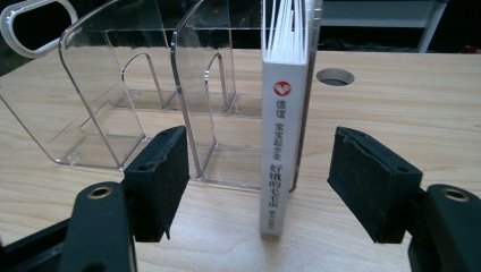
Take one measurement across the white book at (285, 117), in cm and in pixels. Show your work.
Real span ≈ 1.7 cm
Edge pixels: (262, 117), (301, 117)
Span in pixels = 301 - 262 = 39 px
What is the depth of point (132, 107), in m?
0.24
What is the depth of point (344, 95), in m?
0.30
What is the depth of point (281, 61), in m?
0.10
